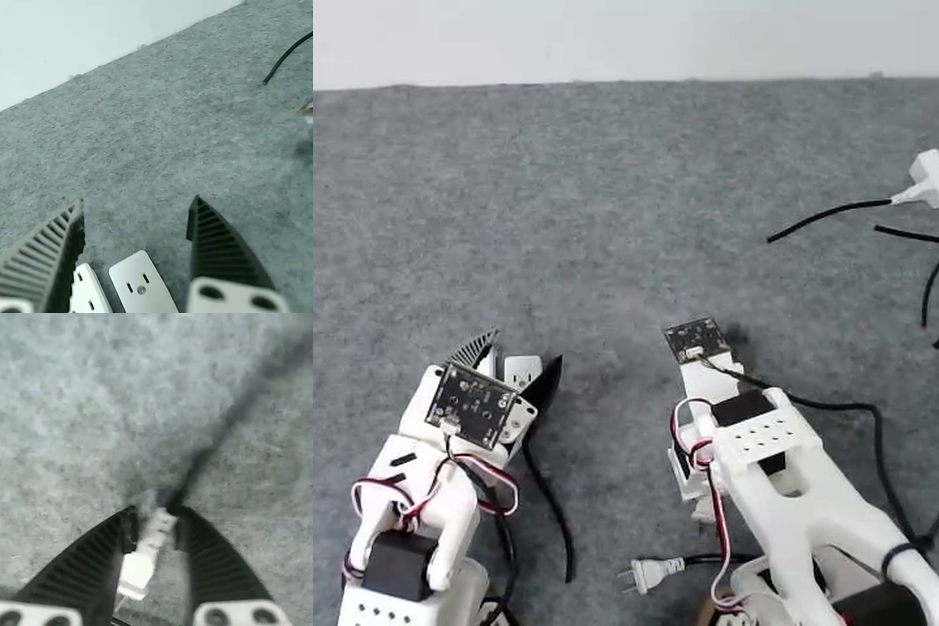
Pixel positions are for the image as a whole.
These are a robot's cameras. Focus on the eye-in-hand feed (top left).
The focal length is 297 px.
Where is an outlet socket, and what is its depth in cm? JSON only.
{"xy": [135, 286], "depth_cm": 19.3}
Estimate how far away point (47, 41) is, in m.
0.392
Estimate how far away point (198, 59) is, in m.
0.389
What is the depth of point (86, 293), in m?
0.197
